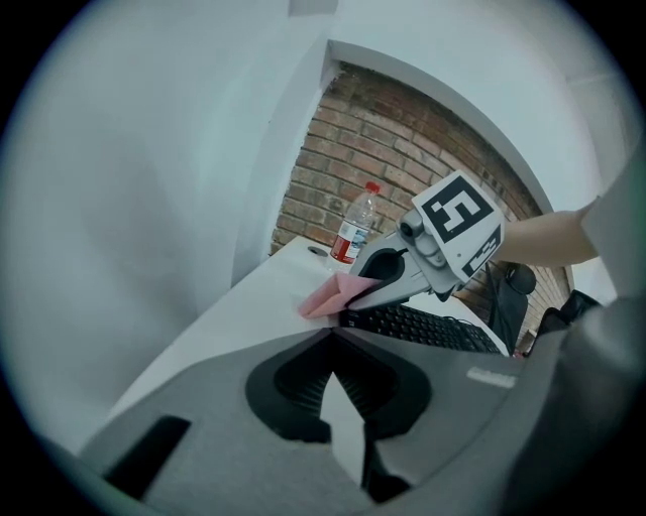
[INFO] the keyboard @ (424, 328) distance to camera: 9 in.
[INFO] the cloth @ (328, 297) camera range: 7 in.
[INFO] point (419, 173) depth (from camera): 18 in.
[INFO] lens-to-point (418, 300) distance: 16 in.
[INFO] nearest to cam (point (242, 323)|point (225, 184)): Point (242, 323).
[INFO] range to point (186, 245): 14 in.
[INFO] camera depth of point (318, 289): 7 in.
